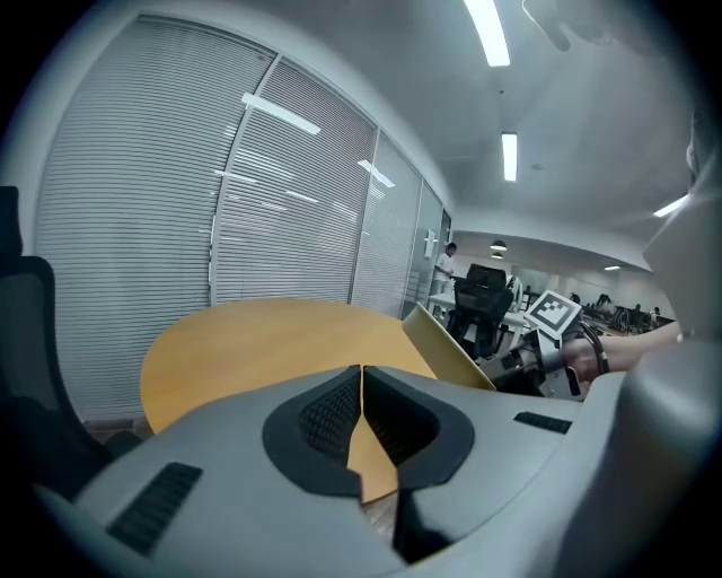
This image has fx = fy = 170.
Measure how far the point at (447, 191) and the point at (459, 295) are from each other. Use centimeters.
316 cm.
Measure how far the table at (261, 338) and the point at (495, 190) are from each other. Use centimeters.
493 cm.
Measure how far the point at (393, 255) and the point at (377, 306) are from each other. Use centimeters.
71 cm.
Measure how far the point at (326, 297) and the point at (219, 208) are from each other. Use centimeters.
106 cm.
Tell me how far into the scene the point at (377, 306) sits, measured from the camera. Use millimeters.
2185 mm.
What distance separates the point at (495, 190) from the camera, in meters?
3.05 m.
